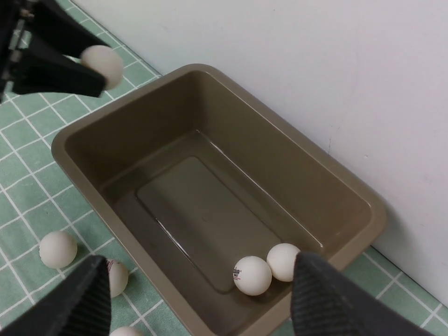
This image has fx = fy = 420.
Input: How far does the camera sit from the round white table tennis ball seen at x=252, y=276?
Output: 0.431 metres from the camera.
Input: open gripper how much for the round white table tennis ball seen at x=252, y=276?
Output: Something like 0.040 metres.
